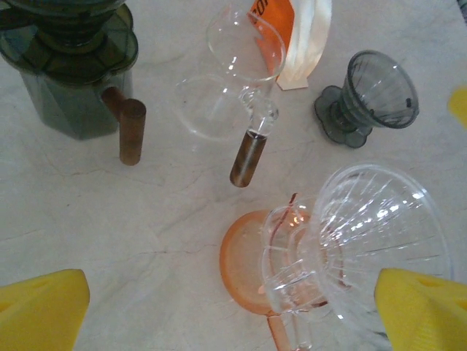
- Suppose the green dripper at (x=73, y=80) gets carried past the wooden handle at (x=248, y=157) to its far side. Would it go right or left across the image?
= right
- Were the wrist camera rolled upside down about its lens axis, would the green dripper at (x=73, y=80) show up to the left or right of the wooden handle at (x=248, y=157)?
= right
